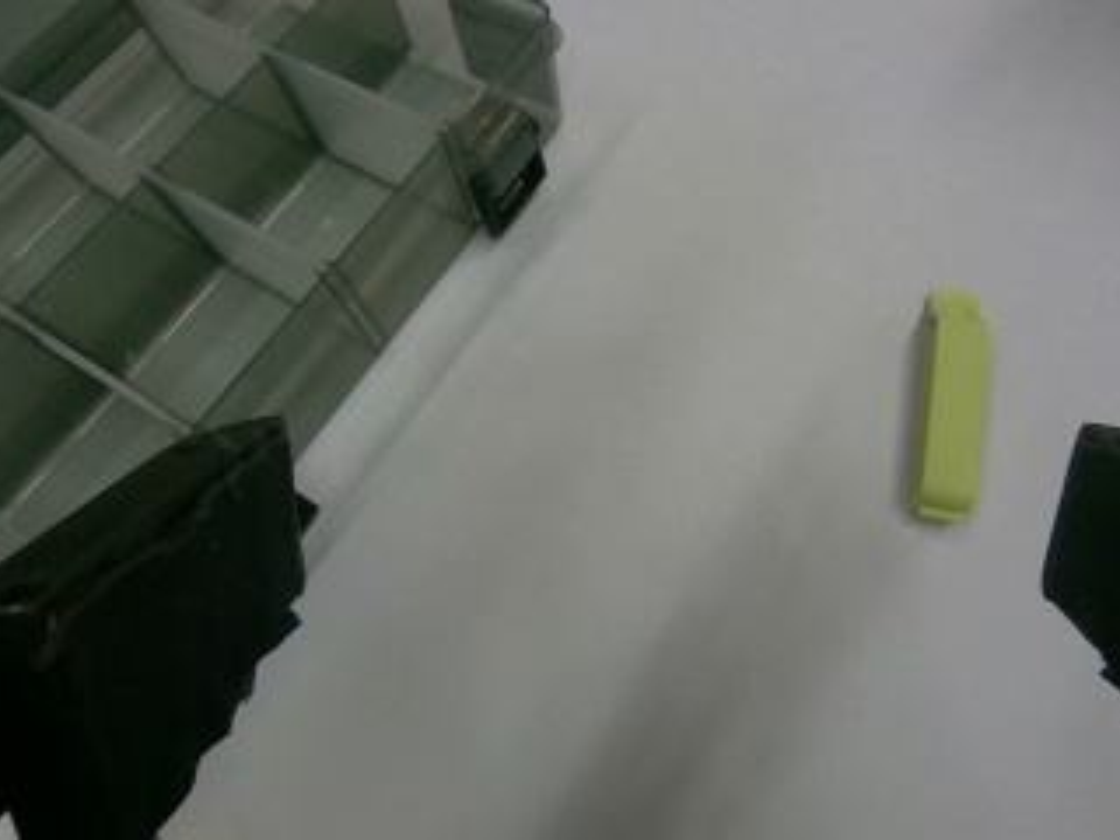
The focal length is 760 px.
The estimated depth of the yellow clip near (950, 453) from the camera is 18.6 cm.
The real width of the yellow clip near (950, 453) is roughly 1.4 cm.
